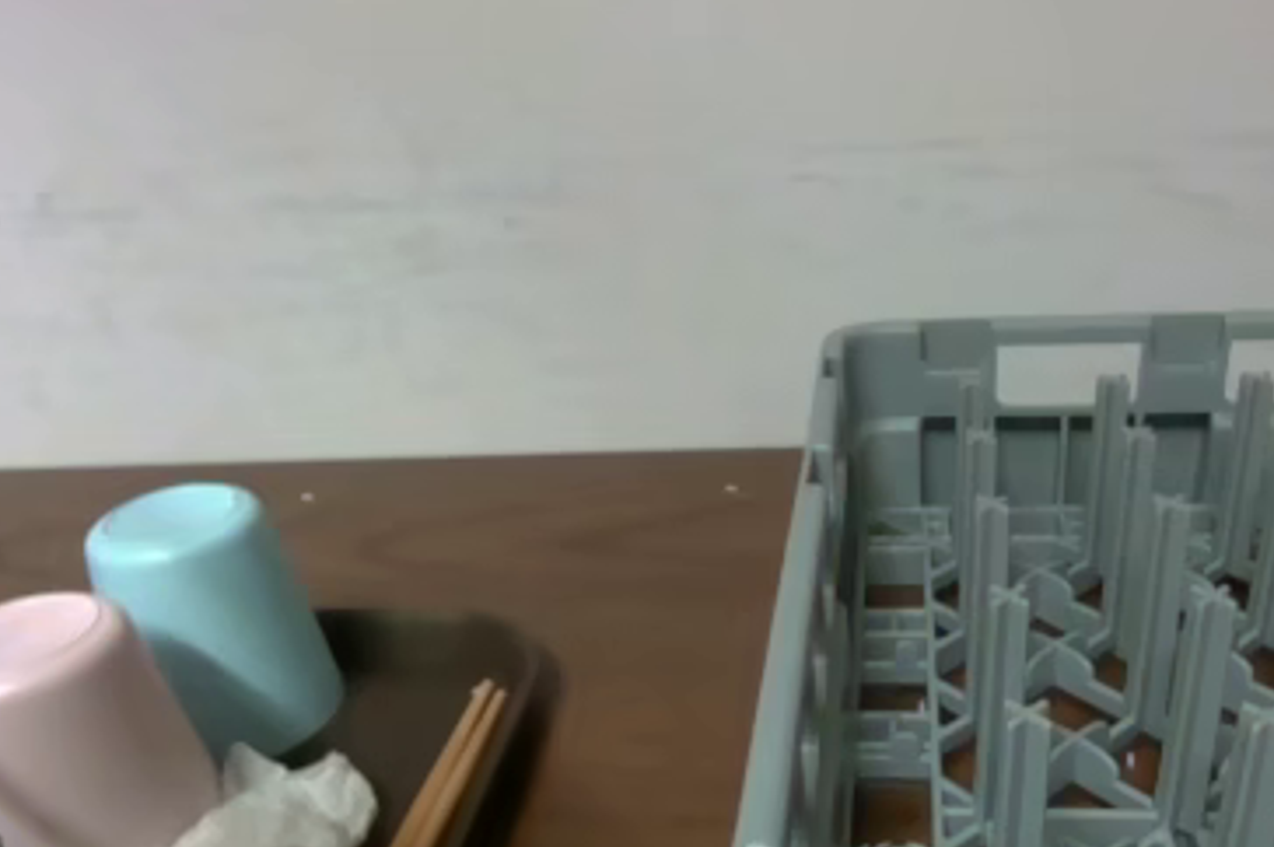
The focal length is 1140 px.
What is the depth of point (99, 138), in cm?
56.0
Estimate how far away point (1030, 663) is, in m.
0.393
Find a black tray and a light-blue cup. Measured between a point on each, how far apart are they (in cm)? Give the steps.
Black tray: pixel (414, 656), depth ≈ 45.2 cm
Light-blue cup: pixel (190, 565), depth ≈ 36.5 cm
Difference in the image plane ≈ 5.7 cm
Depth difference = 45.2 - 36.5 = 8.7 cm
Total distance = √(difference in the image plane² + depth difference²) = √(5.7² + 8.7²) = 10.4 cm
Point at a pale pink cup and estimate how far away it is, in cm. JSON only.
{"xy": [71, 768], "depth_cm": 31.3}
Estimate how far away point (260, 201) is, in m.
0.571
